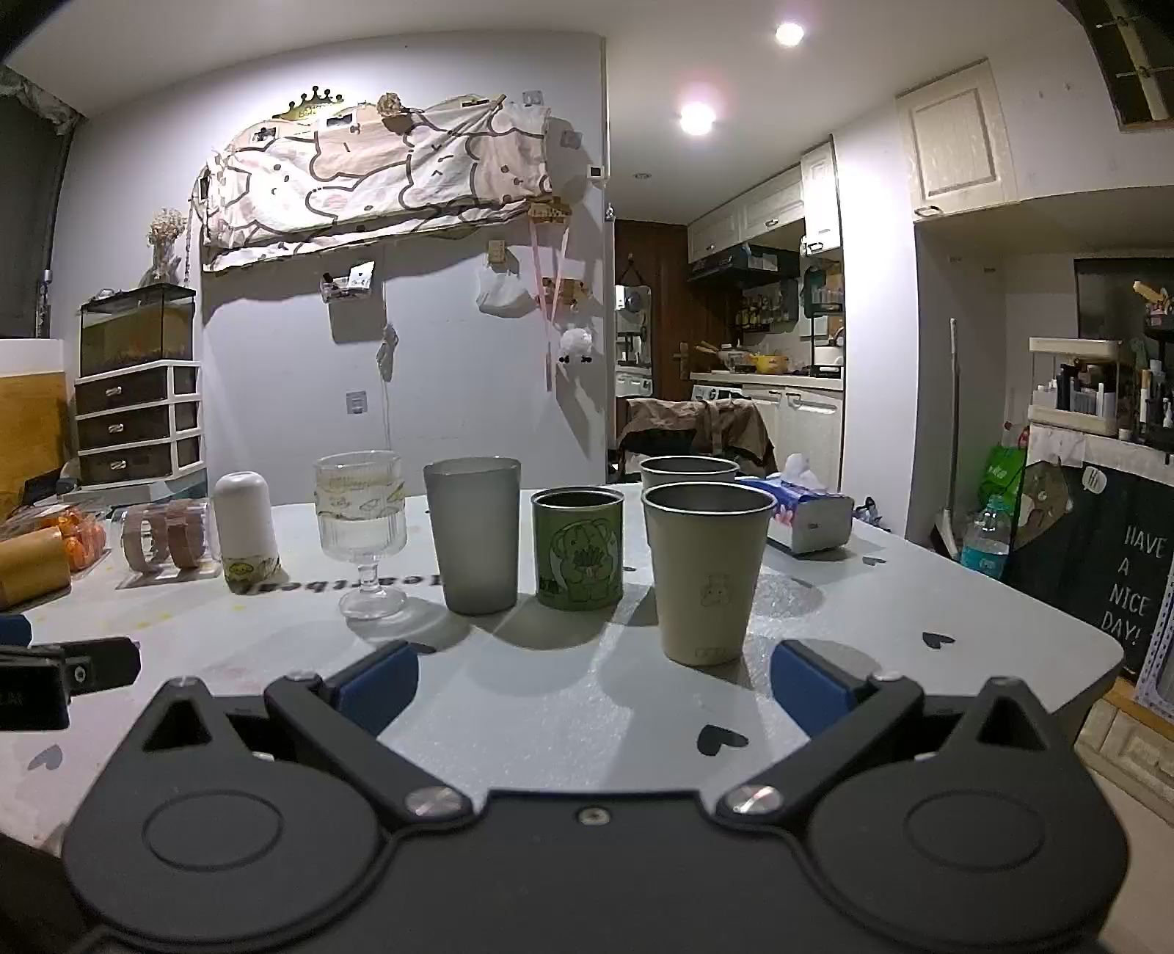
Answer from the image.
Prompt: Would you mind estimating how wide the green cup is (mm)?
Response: 67 millimeters

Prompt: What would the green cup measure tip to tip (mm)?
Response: 102 millimeters

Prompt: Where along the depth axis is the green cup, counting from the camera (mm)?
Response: 399 millimeters

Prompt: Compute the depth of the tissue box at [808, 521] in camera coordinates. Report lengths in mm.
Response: 510 millimeters

